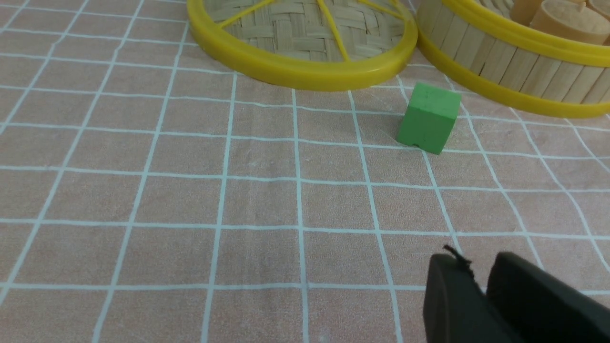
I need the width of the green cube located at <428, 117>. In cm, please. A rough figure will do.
Best guess: 3 cm.
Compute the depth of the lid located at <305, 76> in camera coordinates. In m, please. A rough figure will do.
Approximately 0.34 m.
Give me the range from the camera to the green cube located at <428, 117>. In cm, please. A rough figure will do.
Roughly 30 cm from the viewpoint.
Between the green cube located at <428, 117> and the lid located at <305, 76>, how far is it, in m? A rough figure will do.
Just about 0.10 m.
